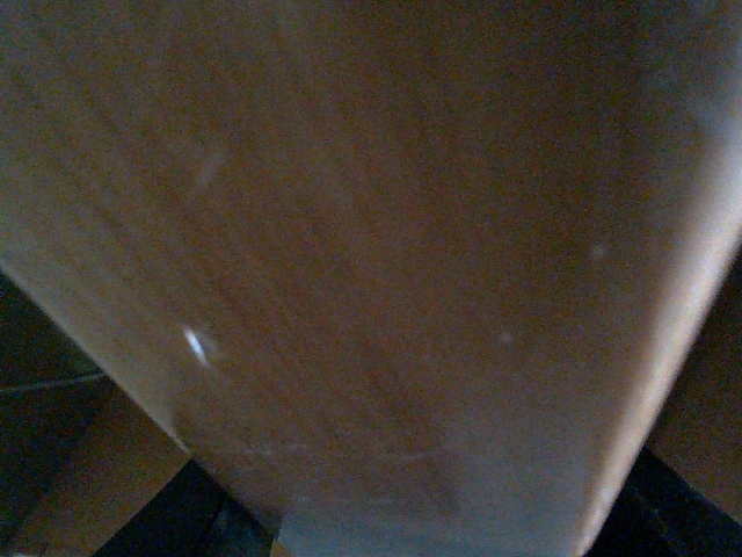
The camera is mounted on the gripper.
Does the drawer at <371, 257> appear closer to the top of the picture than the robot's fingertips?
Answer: yes
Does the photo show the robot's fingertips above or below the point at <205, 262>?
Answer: below
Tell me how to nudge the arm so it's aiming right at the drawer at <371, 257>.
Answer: left by 0.9 centimetres, then up by 5.0 centimetres
